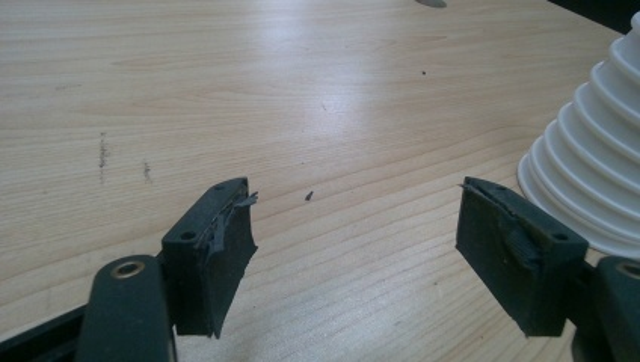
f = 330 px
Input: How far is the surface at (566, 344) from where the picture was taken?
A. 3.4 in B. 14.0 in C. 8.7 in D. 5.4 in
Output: D.
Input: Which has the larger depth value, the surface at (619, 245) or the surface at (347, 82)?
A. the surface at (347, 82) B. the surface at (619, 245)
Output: A.
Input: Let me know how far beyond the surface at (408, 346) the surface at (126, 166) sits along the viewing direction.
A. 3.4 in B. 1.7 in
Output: B.
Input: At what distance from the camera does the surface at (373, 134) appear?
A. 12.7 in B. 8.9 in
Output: B.
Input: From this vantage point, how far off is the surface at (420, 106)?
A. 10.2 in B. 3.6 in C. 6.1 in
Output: A.
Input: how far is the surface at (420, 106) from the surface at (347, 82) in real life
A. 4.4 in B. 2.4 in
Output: B.
